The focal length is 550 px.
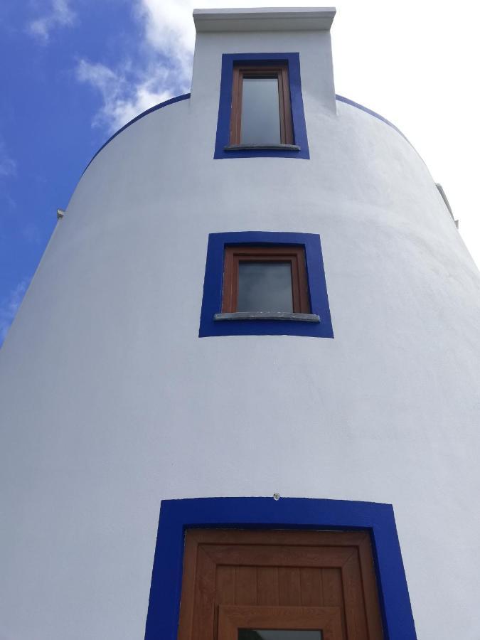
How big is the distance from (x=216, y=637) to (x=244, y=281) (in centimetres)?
349

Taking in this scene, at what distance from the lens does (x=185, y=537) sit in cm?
441

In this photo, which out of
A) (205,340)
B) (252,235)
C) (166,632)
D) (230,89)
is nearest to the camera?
(166,632)

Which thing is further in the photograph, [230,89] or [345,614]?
[230,89]

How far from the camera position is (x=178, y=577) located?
13.6 ft

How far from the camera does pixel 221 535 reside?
4418 millimetres

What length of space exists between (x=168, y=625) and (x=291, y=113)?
6804 mm

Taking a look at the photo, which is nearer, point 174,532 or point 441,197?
point 174,532

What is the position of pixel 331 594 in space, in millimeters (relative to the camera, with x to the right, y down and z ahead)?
(699, 2110, 4258)

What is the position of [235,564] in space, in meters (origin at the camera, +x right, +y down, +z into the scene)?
(-0.04, 1.92, 4.36)

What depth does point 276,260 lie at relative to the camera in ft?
20.8

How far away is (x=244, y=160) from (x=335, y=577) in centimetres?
506

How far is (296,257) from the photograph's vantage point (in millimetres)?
6324

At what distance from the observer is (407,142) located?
9.24 meters

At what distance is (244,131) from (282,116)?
2.12ft

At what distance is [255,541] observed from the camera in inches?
173

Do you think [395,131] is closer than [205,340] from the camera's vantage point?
No

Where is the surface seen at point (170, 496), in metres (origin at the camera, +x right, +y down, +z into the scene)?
(-0.56, 1.41, 4.45)

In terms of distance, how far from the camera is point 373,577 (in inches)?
168

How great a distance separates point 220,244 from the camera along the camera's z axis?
20.5ft

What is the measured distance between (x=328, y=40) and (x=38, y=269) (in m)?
5.97

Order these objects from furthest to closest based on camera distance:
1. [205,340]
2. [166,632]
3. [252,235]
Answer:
[252,235]
[205,340]
[166,632]

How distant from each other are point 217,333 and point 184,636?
259 cm
